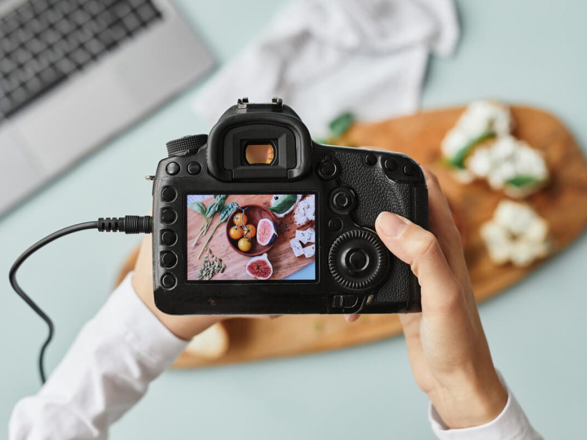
Depth reading at the white shirt cuff at pixel [140, 326] (meters)? Digits only.
0.557
Depth reading at the digital camera at pixel [279, 220] (meters)? Digits only.
0.471
Depth reading at the spot at pixel [50, 135] (meters)? Digits only.
0.778
Depth reading at the spot at pixel [293, 209] (meters)? Digits only.
0.471
Depth reading at the spot at pixel [216, 261] (meters)? Digits only.
0.472
Depth reading at the spot at pixel [211, 279] (meters)? Digits only.
0.472
